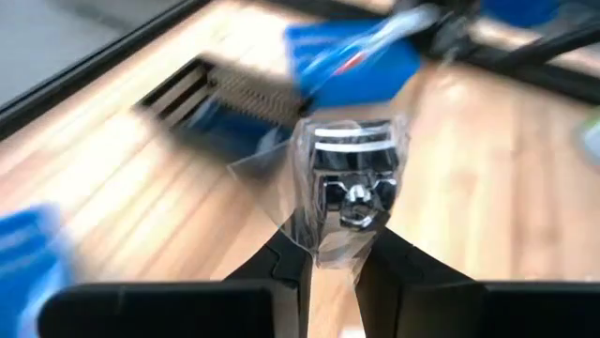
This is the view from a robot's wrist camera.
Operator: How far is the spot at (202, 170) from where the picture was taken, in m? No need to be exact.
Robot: About 0.32 m from the camera.
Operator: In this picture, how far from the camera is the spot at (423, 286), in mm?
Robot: It's 55 mm away.
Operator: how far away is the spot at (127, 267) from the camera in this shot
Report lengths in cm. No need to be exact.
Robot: 25 cm or so.
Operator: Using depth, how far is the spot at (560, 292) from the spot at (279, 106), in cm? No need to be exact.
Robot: roughly 33 cm
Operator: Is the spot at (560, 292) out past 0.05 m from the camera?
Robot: No
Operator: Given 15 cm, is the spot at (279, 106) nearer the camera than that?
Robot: No
